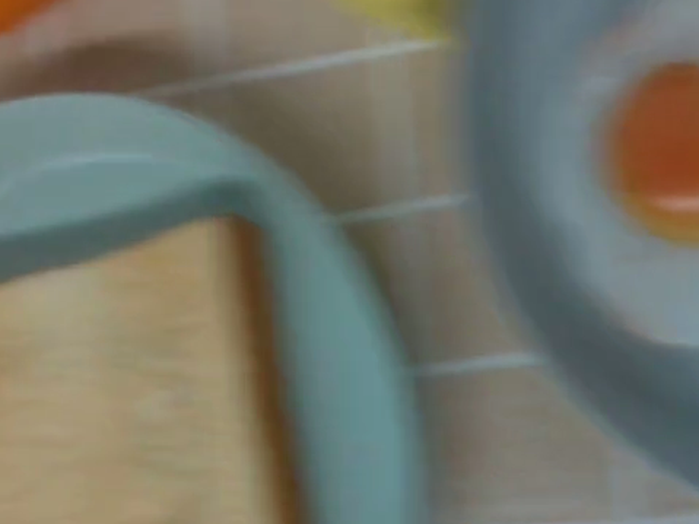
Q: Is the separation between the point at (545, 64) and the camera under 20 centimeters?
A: Nope
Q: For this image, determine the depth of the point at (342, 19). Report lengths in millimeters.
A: The point at (342, 19) sits about 340 millimeters away.
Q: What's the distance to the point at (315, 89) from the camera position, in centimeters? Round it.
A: About 34 centimeters from the camera.
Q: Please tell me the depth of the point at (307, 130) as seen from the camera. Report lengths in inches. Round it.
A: That's 13 inches.
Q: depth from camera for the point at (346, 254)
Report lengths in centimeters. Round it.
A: The depth is 31 centimeters.
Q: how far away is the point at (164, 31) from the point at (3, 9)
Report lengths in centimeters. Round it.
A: Looks like 4 centimeters.
